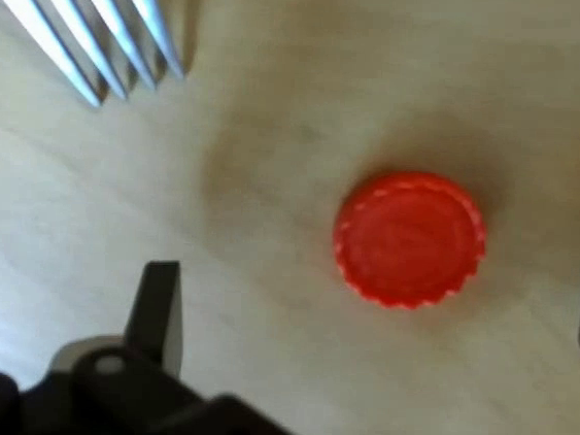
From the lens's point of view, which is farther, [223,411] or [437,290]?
[437,290]

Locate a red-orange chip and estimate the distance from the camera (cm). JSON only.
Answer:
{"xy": [409, 240], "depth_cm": 16.5}

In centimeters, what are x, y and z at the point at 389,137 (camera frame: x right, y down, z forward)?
(2.1, -1.7, 15.8)

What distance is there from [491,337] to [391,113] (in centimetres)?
6.0

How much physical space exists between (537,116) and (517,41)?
0.017m

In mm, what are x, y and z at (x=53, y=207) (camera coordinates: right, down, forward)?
(-52, -2, 164)

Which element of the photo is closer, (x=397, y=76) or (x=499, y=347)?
(x=397, y=76)

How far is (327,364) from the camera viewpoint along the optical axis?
0.182 meters

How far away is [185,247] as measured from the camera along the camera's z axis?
168 millimetres

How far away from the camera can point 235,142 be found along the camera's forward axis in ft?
0.515

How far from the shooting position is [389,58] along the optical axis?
5.90 inches

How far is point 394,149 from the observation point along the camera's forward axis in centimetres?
15.9

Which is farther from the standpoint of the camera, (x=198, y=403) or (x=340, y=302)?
(x=340, y=302)

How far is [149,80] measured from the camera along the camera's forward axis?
0.490 feet

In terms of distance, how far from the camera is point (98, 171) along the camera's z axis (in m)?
0.160

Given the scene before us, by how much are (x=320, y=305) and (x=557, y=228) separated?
54 mm

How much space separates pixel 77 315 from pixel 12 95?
5.4 cm

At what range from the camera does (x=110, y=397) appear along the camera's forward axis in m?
0.107
